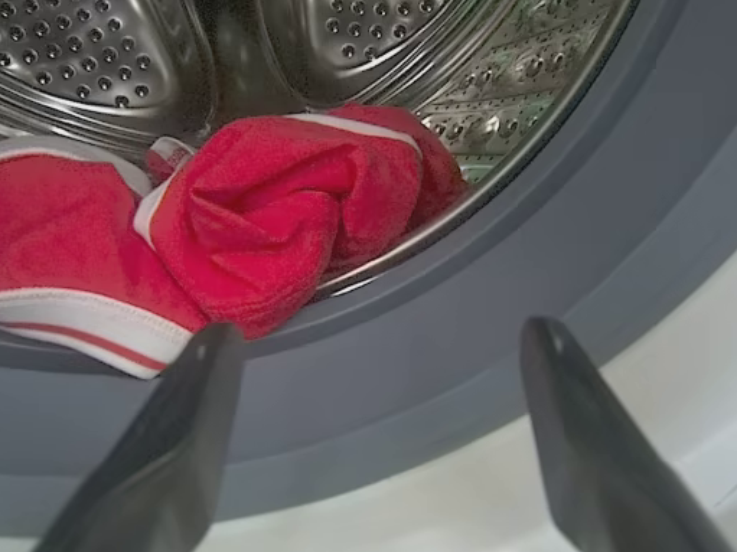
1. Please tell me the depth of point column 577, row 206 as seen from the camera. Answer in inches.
7.9 inches
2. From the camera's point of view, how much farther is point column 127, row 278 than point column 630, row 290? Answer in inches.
1.9 inches
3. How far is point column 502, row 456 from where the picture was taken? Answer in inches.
9.2 inches
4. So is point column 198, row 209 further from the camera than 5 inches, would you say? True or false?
True
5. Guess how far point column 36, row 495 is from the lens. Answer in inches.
8.3 inches
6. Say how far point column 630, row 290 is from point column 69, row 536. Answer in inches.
6.1 inches
